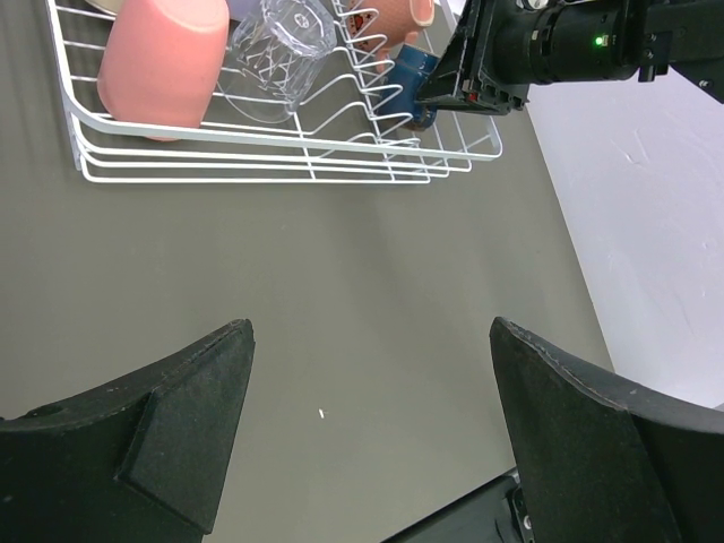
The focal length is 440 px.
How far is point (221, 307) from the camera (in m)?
0.354
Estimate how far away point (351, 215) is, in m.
0.466
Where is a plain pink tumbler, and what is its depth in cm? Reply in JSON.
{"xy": [162, 62], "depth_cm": 27.1}
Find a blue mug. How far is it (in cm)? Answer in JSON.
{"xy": [415, 62], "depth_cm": 46.2}
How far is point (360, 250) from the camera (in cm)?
46.0
